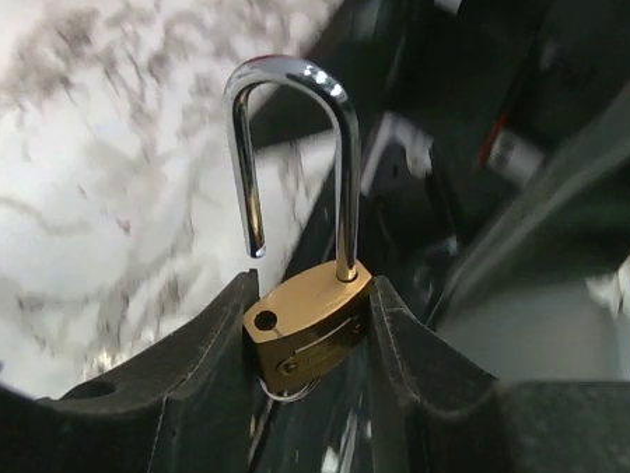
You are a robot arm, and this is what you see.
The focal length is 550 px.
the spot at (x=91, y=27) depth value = 0.358 m
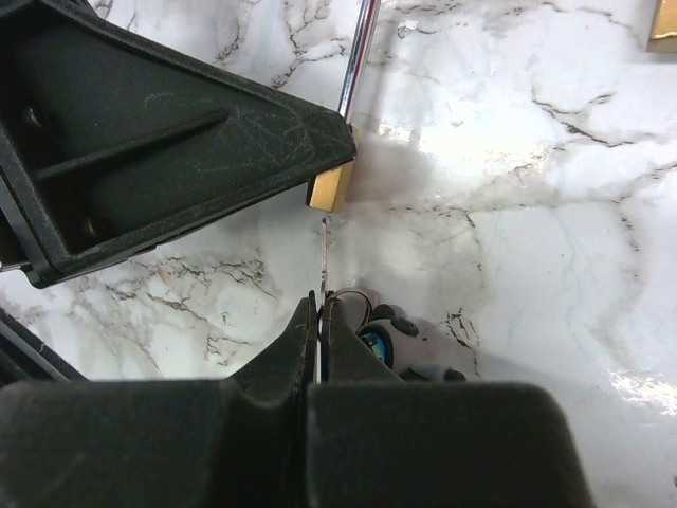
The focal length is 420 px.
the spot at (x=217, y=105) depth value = 0.111 m
